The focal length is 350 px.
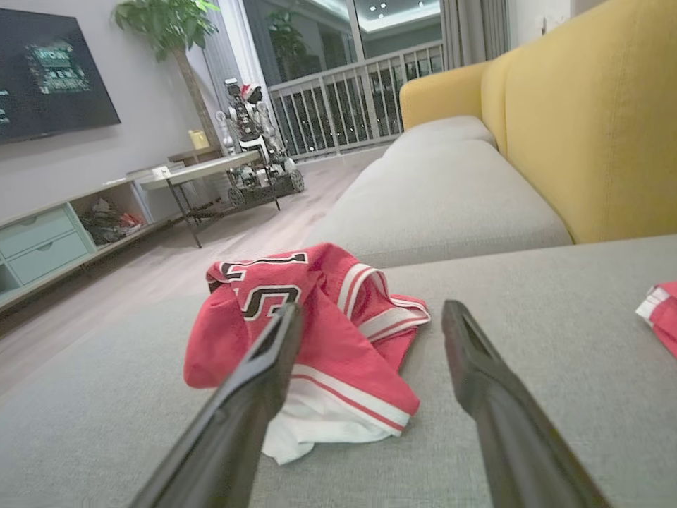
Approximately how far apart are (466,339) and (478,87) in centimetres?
293.0

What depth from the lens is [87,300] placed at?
6.445 feet

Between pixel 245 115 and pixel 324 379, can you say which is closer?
pixel 324 379

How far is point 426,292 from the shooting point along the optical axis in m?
0.39

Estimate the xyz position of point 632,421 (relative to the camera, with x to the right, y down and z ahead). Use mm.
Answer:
(183, 104, 191)

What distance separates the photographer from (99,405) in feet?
1.20

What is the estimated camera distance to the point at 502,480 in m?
0.06

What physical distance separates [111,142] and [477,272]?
317.5 centimetres

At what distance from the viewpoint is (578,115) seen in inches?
22.04

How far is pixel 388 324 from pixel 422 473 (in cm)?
12.1

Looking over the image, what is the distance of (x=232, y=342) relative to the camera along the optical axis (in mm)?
235

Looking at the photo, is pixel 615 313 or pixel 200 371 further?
pixel 615 313

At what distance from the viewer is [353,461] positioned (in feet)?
0.74

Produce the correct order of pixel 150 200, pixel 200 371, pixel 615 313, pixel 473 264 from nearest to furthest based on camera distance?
pixel 200 371, pixel 615 313, pixel 473 264, pixel 150 200

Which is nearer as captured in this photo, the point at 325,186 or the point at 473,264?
the point at 473,264

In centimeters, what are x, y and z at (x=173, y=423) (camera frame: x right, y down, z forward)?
(-14.7, 15.1, 30.8)

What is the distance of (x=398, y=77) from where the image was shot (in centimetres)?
382.1

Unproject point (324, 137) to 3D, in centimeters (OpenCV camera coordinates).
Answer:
(-15.8, -139.3, 431.8)

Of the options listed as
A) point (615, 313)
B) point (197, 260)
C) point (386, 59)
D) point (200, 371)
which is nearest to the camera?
point (200, 371)

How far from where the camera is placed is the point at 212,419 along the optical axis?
6.7 centimetres

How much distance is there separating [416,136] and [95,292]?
6.655ft

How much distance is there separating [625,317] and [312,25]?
4.41 meters

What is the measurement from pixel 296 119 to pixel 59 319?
330.2 cm
